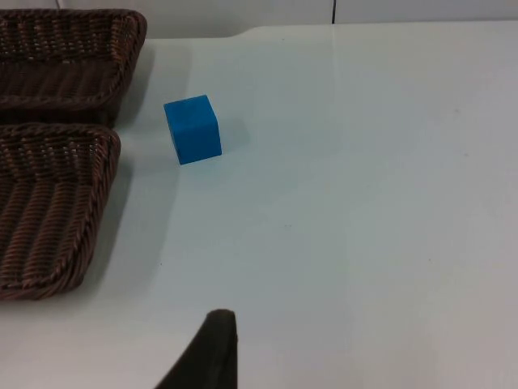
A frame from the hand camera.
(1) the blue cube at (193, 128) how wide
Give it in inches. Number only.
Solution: 2.0
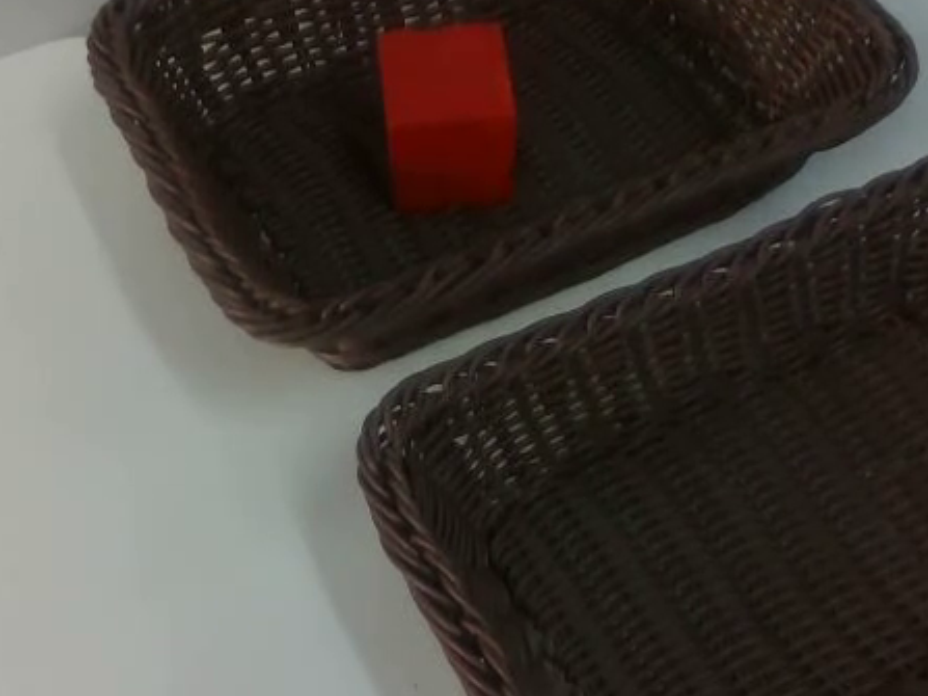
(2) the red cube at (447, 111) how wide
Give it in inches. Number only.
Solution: 1.9
